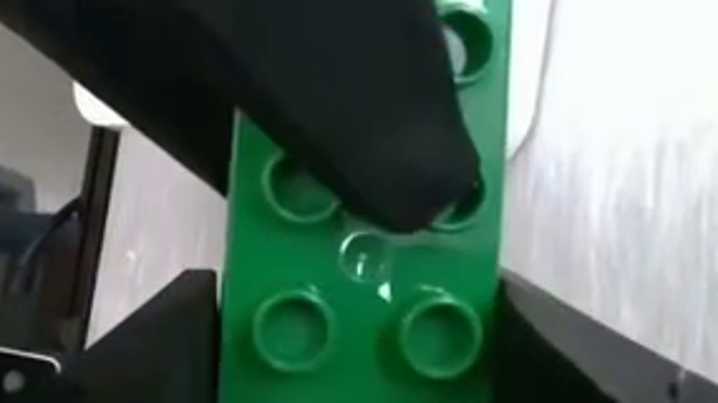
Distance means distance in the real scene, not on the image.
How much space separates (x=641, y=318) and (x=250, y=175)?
6.69 inches

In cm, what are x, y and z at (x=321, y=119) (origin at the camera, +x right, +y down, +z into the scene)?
(-0.4, -0.8, 7.6)

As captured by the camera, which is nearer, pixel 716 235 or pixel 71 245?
pixel 716 235

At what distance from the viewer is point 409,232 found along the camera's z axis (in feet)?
0.29

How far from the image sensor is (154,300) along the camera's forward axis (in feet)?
0.30

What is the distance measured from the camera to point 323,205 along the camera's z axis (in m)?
0.10

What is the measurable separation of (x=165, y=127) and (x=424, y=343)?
0.04m

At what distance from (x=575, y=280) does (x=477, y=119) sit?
0.16 metres

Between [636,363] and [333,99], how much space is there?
37mm

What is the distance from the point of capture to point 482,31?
0.10m

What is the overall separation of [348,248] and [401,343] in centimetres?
1.2

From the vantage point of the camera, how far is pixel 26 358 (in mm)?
334

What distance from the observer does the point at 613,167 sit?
9.89 inches

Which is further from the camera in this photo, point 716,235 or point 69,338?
point 69,338

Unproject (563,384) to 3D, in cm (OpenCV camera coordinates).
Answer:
(1.9, 1.7, 8.1)

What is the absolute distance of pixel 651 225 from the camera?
24.1cm

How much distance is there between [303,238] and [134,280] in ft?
0.89

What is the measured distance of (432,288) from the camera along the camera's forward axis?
0.10 m

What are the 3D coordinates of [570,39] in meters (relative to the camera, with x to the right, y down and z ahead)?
(0.066, -0.052, 0.271)

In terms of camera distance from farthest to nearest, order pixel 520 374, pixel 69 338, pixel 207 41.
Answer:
1. pixel 69 338
2. pixel 520 374
3. pixel 207 41

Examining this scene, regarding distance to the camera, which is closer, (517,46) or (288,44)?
(288,44)

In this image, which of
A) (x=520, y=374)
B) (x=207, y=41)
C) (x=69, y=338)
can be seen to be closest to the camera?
(x=207, y=41)

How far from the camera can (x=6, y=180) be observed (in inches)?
39.93
